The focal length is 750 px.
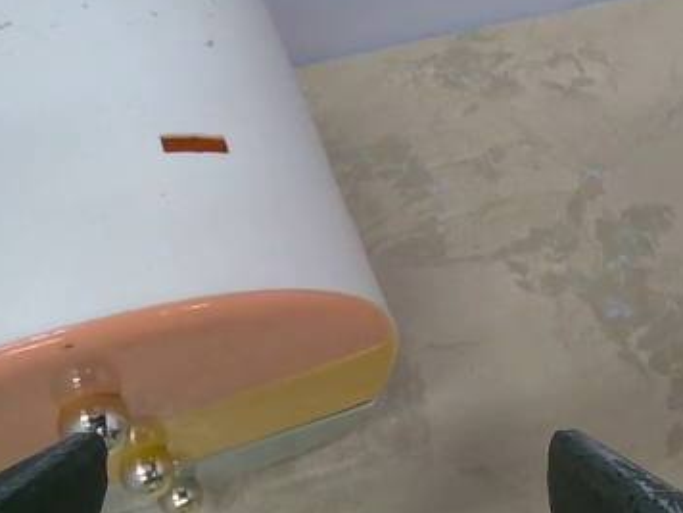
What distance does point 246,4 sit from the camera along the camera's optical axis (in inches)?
12.42

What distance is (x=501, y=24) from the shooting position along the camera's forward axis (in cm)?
58.0

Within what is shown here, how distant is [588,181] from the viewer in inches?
20.61

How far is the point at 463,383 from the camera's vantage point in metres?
0.462

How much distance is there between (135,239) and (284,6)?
0.332 metres

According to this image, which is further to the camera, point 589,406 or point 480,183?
point 480,183

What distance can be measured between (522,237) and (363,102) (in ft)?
0.492

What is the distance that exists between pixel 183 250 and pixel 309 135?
0.327 feet

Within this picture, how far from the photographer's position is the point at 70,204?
22.6cm

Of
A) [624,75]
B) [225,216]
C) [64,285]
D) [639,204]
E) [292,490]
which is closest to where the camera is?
[64,285]

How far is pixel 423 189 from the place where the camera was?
0.519 metres

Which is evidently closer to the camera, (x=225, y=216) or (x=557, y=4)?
(x=225, y=216)

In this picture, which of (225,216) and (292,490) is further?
(292,490)

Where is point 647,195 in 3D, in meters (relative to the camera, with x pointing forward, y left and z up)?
(0.520, -0.215, 0.043)

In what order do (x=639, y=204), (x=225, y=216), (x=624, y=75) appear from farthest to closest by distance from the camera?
(x=624, y=75)
(x=639, y=204)
(x=225, y=216)

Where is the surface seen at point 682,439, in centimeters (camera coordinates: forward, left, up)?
(44.9, -21.3, -11.3)

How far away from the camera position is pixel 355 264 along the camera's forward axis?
0.902ft

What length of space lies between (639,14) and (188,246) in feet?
1.608

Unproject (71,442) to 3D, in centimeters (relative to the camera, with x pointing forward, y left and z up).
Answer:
(13.4, 4.9, -3.4)

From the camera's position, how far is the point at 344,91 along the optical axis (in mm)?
551

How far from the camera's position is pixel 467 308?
1.585ft

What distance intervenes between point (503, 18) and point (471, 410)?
30.5cm

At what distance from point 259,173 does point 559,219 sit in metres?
0.309
